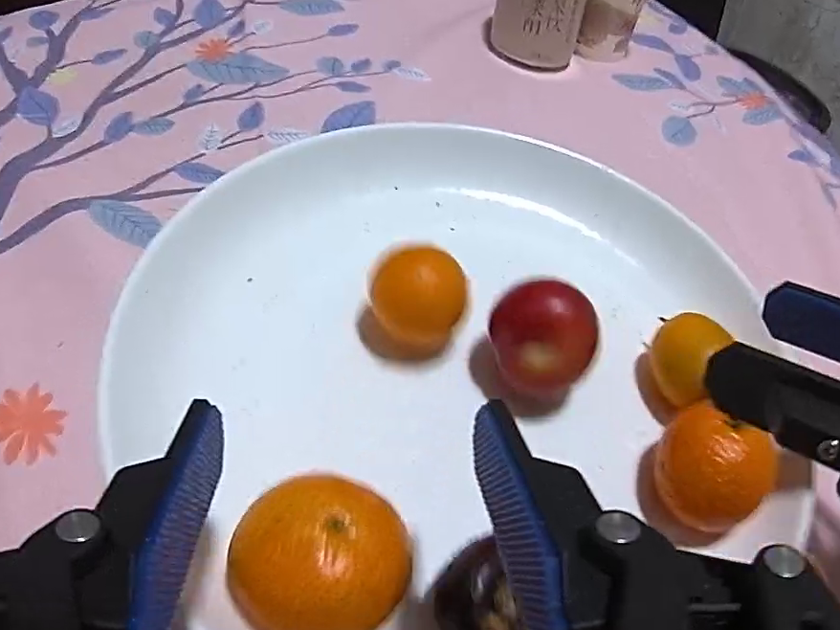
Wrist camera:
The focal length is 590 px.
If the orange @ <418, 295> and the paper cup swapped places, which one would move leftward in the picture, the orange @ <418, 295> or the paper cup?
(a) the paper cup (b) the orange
(a)
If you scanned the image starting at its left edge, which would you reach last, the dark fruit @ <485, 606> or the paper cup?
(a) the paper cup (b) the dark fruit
(a)
